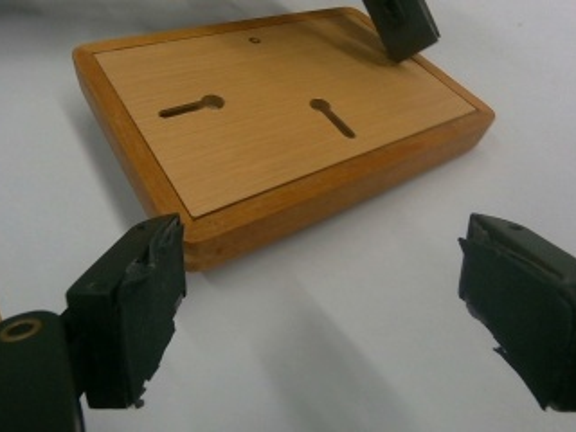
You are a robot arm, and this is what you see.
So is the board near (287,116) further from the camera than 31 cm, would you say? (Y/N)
N.
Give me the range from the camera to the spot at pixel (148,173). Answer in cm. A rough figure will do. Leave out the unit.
15
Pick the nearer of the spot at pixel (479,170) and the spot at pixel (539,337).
spot at pixel (539,337)
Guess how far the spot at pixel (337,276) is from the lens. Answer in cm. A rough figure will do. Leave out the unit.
16
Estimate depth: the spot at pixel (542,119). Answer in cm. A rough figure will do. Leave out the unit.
23
